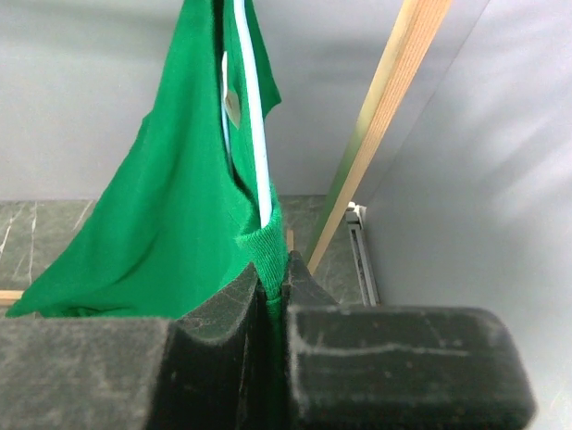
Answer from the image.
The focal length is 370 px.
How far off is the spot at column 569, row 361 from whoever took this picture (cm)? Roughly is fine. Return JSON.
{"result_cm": 29}
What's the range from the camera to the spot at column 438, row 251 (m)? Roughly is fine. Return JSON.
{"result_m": 0.48}
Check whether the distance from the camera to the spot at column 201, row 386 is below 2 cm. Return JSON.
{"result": false}
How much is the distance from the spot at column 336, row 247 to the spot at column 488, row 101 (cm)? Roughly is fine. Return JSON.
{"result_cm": 37}
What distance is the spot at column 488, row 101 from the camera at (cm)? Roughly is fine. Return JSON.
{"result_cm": 38}
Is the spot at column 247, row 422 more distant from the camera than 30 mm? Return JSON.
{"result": true}
